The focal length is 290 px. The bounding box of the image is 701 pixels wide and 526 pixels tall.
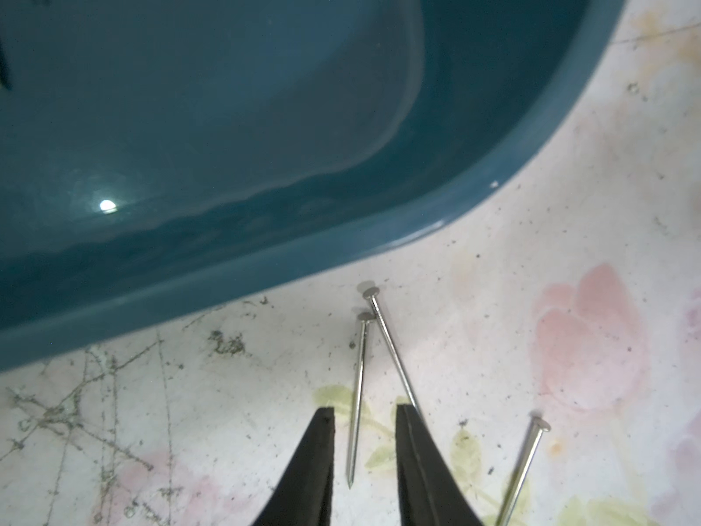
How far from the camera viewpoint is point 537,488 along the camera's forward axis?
0.447ft

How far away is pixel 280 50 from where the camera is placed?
9.7 cm

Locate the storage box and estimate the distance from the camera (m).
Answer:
[269, 260], 0.043 m

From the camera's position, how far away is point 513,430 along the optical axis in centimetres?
13.0

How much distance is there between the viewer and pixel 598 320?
12.1 cm

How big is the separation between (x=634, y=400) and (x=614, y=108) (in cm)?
12.2

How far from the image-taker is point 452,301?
11.7 cm

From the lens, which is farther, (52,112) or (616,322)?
(616,322)

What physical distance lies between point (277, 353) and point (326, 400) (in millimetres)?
28

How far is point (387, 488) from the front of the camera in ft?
0.432

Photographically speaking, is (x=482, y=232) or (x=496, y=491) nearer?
(x=482, y=232)

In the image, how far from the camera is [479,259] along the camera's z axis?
0.114m

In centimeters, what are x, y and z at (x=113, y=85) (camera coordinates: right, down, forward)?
(-7.5, -5.3, 9.6)

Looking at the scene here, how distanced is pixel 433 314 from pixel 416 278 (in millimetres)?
16

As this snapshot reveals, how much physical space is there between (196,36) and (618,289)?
182mm

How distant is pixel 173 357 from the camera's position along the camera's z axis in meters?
0.116

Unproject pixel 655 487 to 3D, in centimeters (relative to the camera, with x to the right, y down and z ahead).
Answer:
(15.3, 10.5, 14.0)
